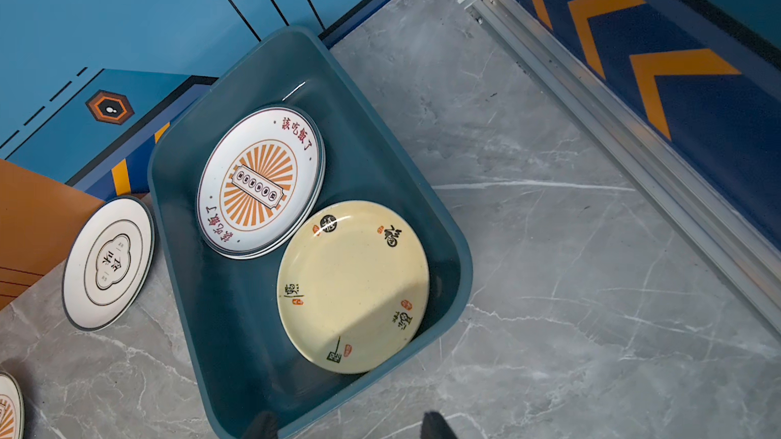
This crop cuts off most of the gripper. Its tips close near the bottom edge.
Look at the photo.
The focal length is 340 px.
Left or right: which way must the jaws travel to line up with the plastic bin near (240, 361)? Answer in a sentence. Relative to the end effector, the plastic bin near (240, 361) falls on the left.
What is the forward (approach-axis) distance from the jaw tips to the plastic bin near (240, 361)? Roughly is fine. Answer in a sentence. The forward offset of the plastic bin near (240, 361) from the gripper's fingertips along the tool axis is 191 mm.
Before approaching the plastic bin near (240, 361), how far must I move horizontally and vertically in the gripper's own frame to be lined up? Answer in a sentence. The in-plane displacement from the gripper axis to the plastic bin near (240, 361) amounts to 110 mm to the left and 168 mm down.
